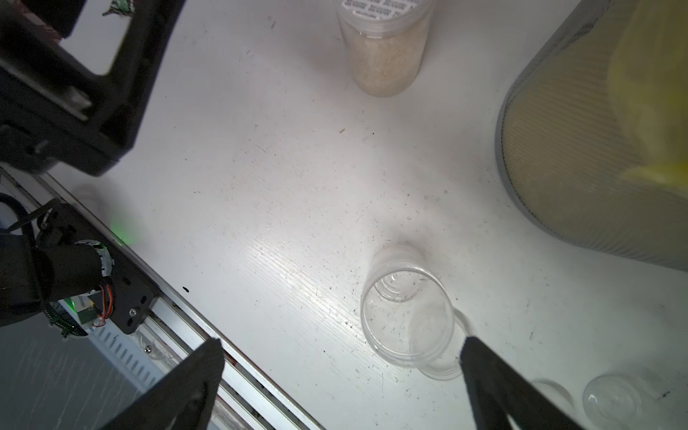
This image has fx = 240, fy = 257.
to point at the jar how must the gripper move in left right and up down
Answer in cm. Round it. Return JSON. Count right and up as positive. -> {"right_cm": 3, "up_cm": 12}
Report the distance the jar lies ahead of the fingertips along the gripper's heading. Answer in cm. Round it. Return JSON. -> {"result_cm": 15}
